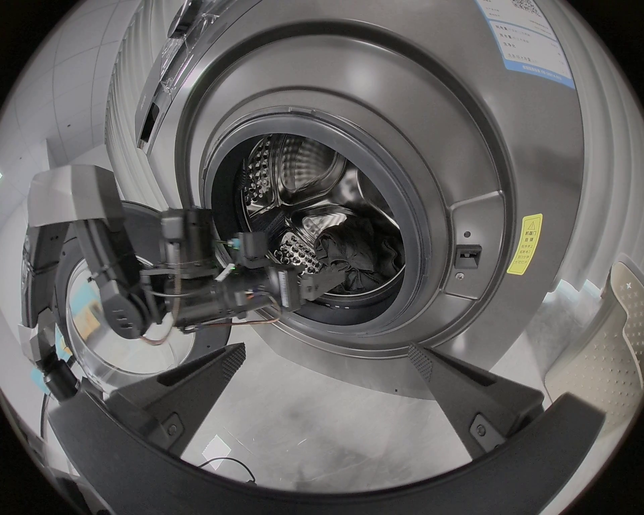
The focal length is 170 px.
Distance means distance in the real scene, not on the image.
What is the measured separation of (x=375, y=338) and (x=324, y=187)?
366 mm

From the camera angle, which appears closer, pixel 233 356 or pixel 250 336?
pixel 233 356

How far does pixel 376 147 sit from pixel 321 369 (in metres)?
0.547

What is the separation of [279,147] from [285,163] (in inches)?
1.97

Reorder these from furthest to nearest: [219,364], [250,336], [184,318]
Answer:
[250,336], [184,318], [219,364]

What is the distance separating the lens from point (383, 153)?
10.9 centimetres

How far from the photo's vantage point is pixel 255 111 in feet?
0.396

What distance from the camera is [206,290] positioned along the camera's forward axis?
17.3 centimetres

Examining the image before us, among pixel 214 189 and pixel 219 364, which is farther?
pixel 214 189

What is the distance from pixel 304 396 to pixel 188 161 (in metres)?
0.648

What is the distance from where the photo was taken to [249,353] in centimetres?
65.5

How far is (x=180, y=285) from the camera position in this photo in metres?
0.155

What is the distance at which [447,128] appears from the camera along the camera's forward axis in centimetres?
7.8

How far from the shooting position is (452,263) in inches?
5.15

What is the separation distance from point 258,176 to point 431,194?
472 millimetres

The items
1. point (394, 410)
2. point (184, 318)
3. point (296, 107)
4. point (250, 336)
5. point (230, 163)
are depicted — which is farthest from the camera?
point (250, 336)

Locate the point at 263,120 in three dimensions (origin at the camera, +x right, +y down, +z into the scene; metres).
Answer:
(-0.050, -0.118, 0.122)

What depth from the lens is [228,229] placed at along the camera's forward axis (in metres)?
0.281

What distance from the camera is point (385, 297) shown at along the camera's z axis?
26.3 centimetres

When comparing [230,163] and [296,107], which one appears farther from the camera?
[230,163]

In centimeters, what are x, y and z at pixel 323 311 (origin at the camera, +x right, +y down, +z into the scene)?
(0.3, 10.3, 32.3)

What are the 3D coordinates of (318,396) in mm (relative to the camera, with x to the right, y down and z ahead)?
(-11, 426, 448)

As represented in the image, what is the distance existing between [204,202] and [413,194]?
0.910ft
